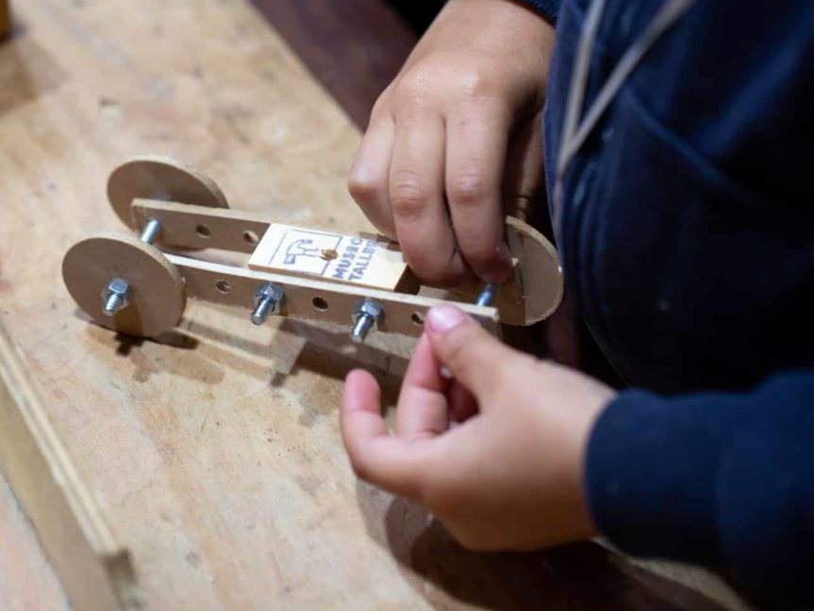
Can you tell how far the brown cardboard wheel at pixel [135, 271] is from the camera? The depth is 0.558 m.
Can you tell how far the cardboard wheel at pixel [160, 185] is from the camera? The depth is 0.592 m.
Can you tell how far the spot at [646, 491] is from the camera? The depth is 0.434 m.
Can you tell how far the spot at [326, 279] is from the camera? The depth is 0.545 m.
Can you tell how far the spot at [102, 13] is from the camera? The depth is 0.697 m.
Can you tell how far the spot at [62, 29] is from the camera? The depth is 0.688 m.
